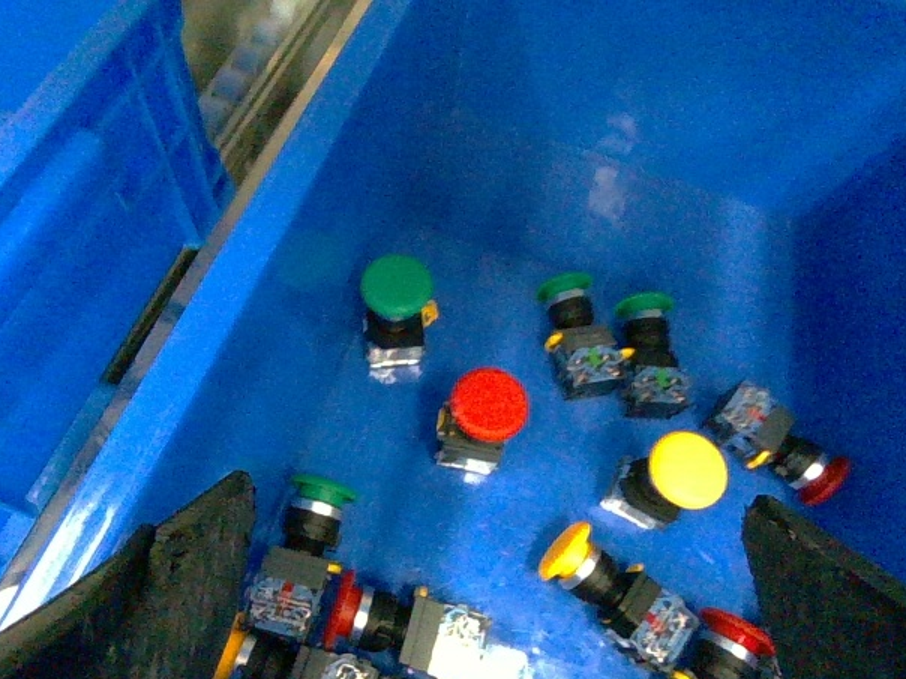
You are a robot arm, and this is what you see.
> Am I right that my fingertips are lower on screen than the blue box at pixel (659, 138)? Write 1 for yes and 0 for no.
1.
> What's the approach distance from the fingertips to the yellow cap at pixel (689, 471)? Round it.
That'd be 0.15 metres.
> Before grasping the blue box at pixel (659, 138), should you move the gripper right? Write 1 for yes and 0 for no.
1
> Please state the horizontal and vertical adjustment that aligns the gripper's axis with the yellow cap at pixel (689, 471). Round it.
Go 0.11 metres to the right and 0.12 metres down.
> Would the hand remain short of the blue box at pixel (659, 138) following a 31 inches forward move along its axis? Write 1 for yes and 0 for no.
0
